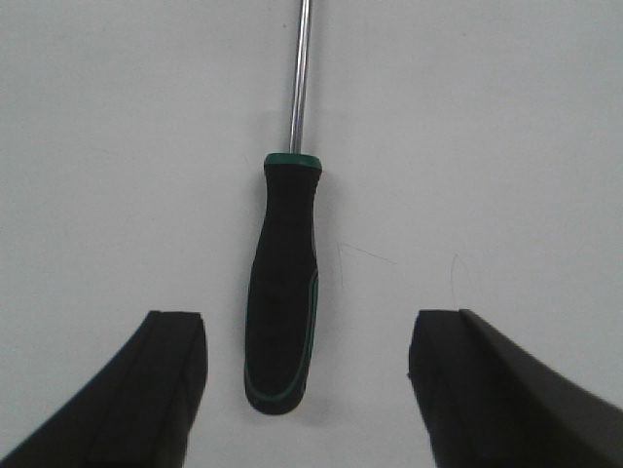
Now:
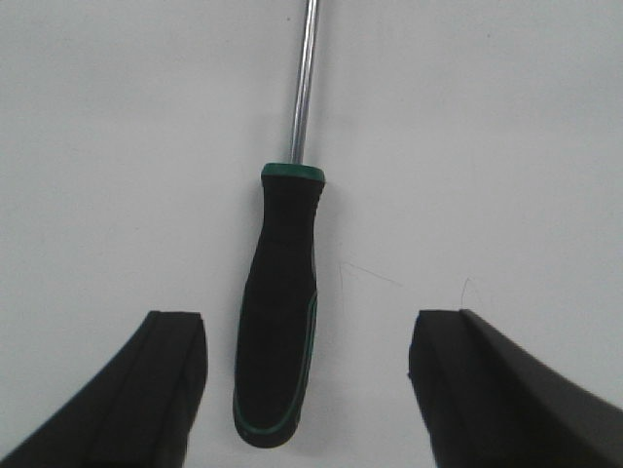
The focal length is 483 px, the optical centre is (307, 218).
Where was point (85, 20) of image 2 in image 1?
[100, 31]
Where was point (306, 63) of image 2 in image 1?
[301, 63]
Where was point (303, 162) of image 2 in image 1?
[301, 152]
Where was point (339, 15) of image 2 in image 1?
[330, 19]
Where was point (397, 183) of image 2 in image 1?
[388, 170]
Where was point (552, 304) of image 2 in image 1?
[533, 276]
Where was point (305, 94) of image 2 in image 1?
[301, 89]
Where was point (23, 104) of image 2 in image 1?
[46, 109]
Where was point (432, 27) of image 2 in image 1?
[414, 28]
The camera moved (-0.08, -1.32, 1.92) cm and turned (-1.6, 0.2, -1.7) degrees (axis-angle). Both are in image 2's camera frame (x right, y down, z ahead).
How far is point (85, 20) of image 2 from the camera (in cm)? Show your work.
Same point in image 1: (100, 31)
Lens distortion: small
Corrected for the turn = (100, 31) rotated by (1.6, -0.2, 1.7) degrees = (102, 9)
Shift in x = 102 - 85 = 17 px
Pixels from centre = 102 - 307 = -205 px
Depth = (focal length × move right - pixels from centre × move ahead) / shift = (483 × (-0.08) - (-205) × 1.92) / 17 = (-38.64 - (-393.6)) / 17 = 354.96 / 17 = 20.9 cm
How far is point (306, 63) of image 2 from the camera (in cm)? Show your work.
Same point in image 1: (301, 63)
Lens distortion: small
Corrected for the turn = (301, 63) rotated by (1.6, -0.2, 1.7) degrees = (304, 48)
Shift in y = 48 - 63 = -15 px
Pixels from centre = 48 - 218 = -170 px
Depth = (focal length × move down - pixels from centre × move ahead) / shift = (483 × (-1.32) - (-170) × 1.92) / (-15) = (-637.56 - (-326.4)) / (-15) = -311.16 / (-15) = 20.7 cm
